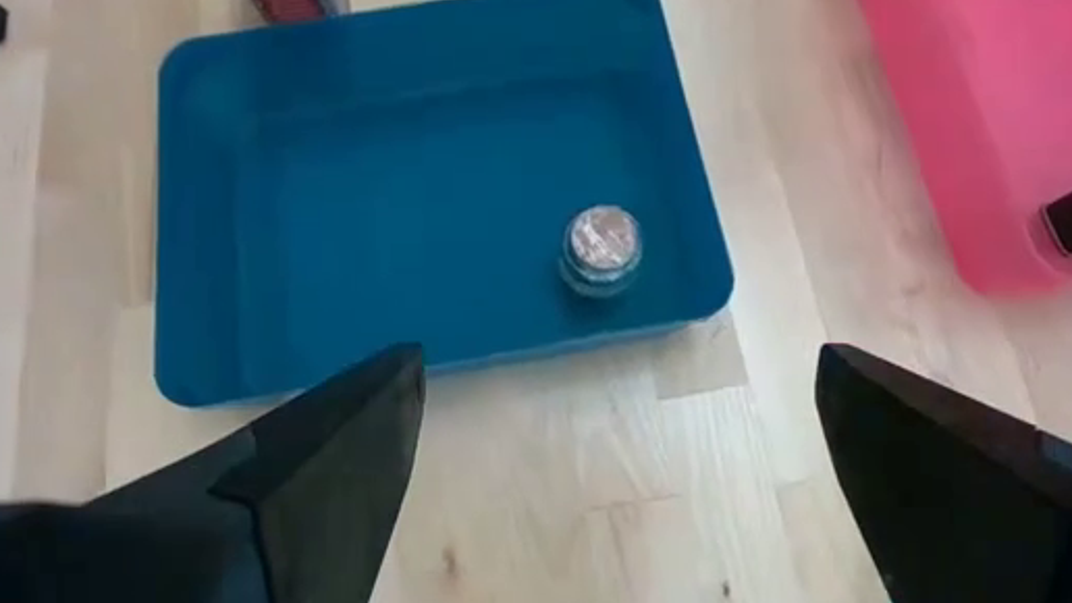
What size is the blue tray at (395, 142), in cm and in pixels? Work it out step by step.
Physical size ≈ 25.5 cm
Edge pixels: (159, 229), (697, 146)
Size in the image = √((697 − 159)² + (229 − 146)²) = 544 px
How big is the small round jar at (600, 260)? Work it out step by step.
Physical size ≈ 4.2 cm
Edge pixels: (600, 206), (600, 296)
Size in the image = 296 − 206 = 90 px
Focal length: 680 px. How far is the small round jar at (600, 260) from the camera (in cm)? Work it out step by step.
Distance from the camera = focal length × physical size ÷ size in the image = 680 × 4.2 ÷ 90 = 31.7 cm
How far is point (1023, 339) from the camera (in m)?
0.354
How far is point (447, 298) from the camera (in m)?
0.363
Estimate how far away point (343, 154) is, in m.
0.390
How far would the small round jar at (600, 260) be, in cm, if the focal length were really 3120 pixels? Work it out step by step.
Distance from the camera = focal length × physical size ÷ size in the image = 3120 × 4.2 ÷ 90 = 145.6 cm
